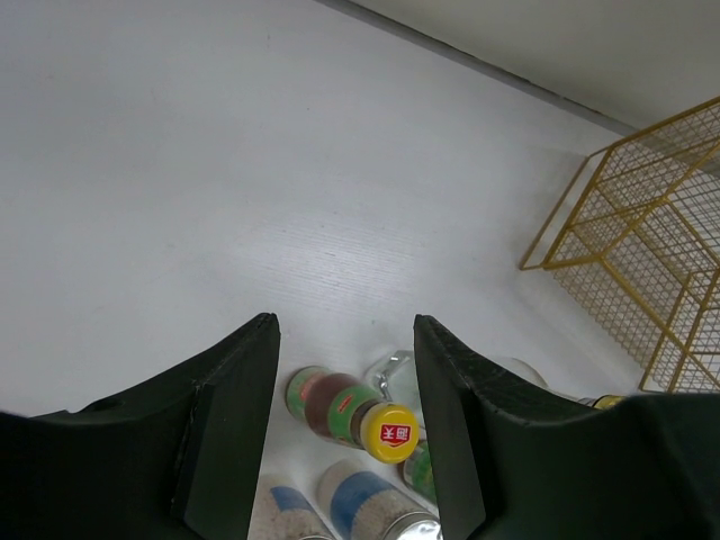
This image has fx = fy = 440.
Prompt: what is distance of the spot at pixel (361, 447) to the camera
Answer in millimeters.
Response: 265 millimeters.

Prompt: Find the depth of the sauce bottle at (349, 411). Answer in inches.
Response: 10.9 inches.

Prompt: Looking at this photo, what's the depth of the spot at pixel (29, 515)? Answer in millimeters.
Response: 43 millimeters.

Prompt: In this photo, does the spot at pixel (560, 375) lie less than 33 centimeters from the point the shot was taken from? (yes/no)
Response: No.

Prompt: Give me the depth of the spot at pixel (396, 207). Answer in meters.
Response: 0.478 meters.

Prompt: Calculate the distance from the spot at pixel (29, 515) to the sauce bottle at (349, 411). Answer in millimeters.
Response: 242 millimeters.

